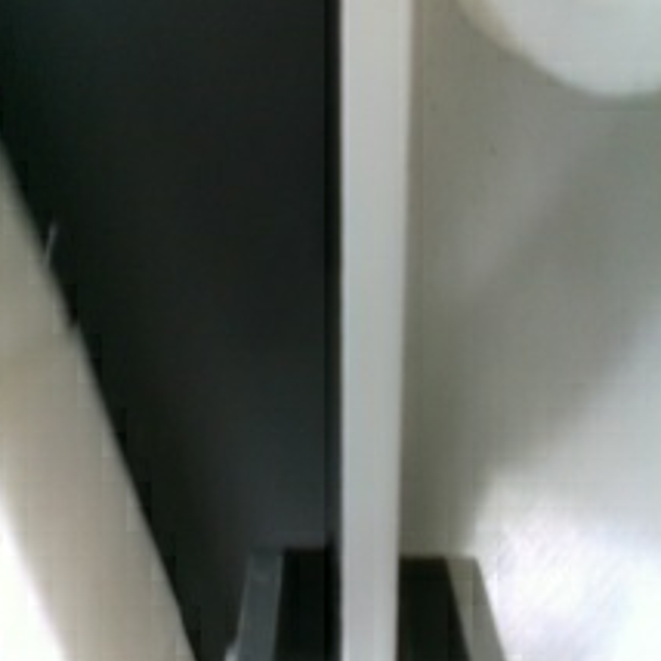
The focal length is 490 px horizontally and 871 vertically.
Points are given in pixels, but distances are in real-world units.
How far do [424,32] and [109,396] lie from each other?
0.092m

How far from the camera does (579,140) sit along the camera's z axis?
0.072m

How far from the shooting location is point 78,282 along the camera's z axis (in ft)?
0.387

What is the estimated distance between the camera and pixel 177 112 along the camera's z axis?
4.14 inches

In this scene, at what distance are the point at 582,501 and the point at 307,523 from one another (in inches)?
2.41

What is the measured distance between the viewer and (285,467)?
4.60 inches

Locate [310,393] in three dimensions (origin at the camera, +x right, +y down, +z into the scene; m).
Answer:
(-0.005, 0.008, 0.112)

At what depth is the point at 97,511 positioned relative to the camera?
113 mm

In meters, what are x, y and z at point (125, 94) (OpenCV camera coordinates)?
(-0.045, -0.029, 0.107)

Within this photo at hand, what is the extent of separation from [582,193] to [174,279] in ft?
0.275

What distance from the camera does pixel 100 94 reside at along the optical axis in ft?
0.354

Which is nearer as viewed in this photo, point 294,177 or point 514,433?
point 514,433

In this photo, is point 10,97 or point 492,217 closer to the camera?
point 492,217

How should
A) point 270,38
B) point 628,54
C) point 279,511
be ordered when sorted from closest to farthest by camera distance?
point 628,54
point 270,38
point 279,511

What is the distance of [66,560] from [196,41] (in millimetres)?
68

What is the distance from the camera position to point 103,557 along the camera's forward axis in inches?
4.41

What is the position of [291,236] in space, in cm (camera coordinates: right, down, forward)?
(-0.8, -1.2, 10.6)

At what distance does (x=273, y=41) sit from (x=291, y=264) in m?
0.026

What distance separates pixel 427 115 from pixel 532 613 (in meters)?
0.052

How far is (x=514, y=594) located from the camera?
0.283 ft

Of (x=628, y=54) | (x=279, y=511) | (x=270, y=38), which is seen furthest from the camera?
(x=279, y=511)

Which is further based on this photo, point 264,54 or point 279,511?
point 279,511

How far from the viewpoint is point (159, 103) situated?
106 mm
